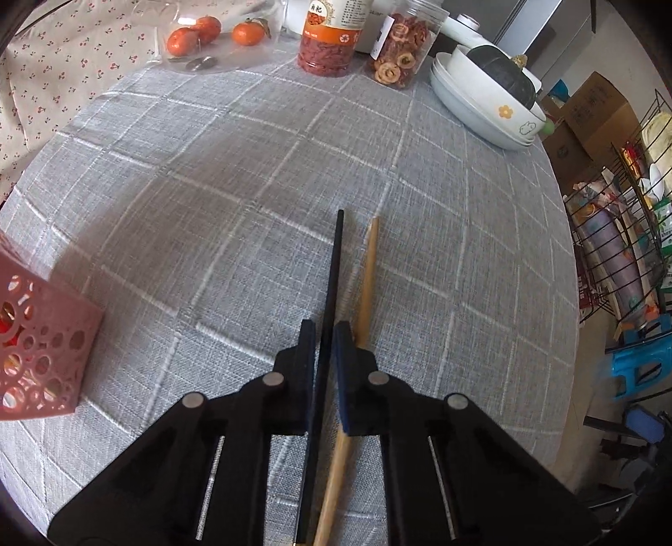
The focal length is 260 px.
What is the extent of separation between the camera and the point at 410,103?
0.750ft

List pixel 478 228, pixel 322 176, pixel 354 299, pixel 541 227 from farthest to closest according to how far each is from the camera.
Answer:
pixel 541 227, pixel 478 228, pixel 322 176, pixel 354 299

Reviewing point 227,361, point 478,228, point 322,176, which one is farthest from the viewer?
point 478,228

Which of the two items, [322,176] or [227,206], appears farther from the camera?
[322,176]

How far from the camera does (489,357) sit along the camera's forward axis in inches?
5.69

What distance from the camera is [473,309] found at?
0.154 meters

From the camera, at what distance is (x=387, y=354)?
0.130 meters

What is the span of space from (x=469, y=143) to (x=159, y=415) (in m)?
0.347

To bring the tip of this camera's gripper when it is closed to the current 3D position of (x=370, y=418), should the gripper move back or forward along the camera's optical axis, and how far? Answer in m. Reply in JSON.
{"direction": "back", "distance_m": 0.065}

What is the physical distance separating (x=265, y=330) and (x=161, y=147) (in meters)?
0.146

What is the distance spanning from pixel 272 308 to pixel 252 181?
3.10 inches

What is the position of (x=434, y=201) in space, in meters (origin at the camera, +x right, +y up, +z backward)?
(0.083, 0.048, -0.180)

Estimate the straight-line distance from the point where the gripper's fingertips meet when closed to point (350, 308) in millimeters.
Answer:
19

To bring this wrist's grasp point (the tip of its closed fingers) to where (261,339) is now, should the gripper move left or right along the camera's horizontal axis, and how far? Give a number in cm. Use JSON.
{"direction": "left", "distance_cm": 3.0}

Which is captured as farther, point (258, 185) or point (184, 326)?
point (258, 185)

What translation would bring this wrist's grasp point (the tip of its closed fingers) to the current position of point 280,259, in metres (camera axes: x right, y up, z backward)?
(-0.023, 0.037, -0.005)

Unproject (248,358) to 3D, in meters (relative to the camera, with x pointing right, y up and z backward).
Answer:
(-0.036, -0.045, -0.114)

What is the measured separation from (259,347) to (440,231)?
14.1 cm

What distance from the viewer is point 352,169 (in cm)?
17.0

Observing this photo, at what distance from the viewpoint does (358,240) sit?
0.151 meters

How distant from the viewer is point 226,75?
0.611 ft

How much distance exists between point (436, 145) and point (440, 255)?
0.118 meters

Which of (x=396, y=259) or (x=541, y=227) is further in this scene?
(x=541, y=227)

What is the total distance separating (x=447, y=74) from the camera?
21.3 centimetres

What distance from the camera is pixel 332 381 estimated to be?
0.389 ft

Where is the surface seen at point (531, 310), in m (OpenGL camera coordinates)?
(0.182, -0.041, -0.170)

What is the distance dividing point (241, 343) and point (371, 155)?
0.512 ft
